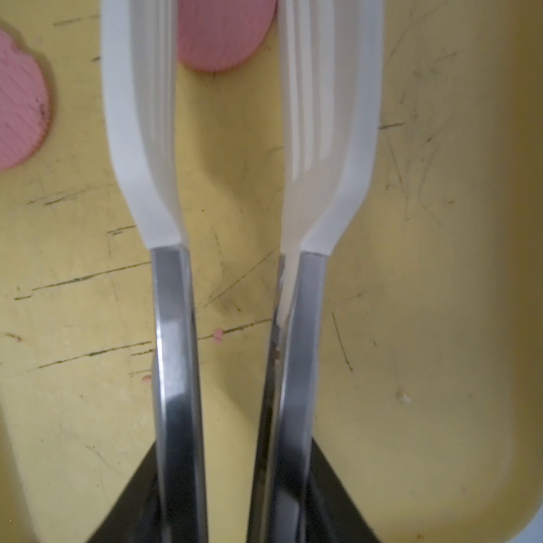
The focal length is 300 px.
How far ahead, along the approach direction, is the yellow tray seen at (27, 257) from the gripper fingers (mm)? 39 millimetres
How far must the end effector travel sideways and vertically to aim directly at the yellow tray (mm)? 76 millimetres to the left, then 42 millimetres up
